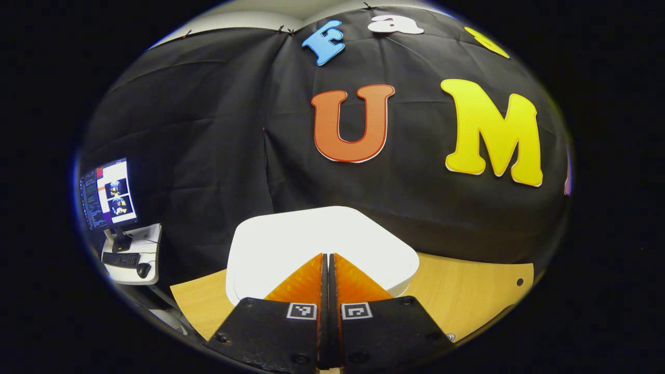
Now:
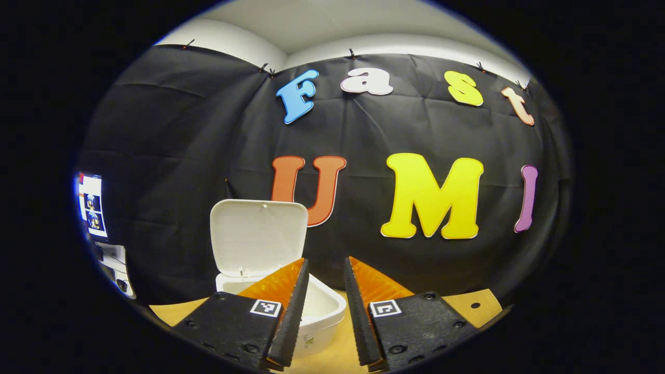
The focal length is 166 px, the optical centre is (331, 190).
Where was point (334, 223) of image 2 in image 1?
[388, 156]
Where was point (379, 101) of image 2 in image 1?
[414, 38]
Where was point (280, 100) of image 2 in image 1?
[307, 49]
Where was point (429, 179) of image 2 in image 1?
[491, 107]
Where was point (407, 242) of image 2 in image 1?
[476, 181]
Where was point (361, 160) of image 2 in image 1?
[411, 86]
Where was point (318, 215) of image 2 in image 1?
[369, 147]
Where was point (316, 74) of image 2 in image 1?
[338, 22]
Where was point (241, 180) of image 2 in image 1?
[280, 125]
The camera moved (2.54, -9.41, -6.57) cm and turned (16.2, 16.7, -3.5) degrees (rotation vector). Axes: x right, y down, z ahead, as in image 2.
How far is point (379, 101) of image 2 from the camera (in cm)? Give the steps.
Same point in image 1: (414, 38)
Lens distortion: too large to triangulate
Depth by eye ≈ 52.9 cm
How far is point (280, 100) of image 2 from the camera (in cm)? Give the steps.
Same point in image 1: (307, 49)
Lens distortion: too large to triangulate
Depth by eye ≈ 71.2 cm
